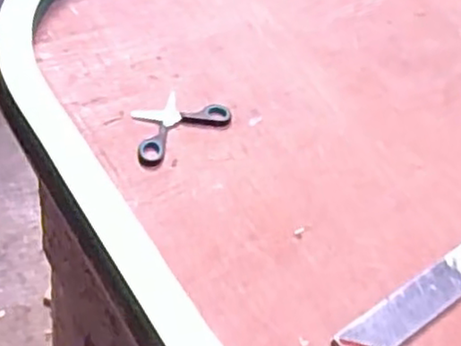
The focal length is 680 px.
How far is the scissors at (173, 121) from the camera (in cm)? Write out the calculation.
Edges: (138, 162), (229, 110)
Physical size parallel to the image plane ≈ 12.8 cm
Size in the image = sqrt((229 - 138)^2 + (162 - 110)^2) = 105 px
Depth = focal length * physical size / size in the image = 680 * 12.8 / 105 = 82.9 cm
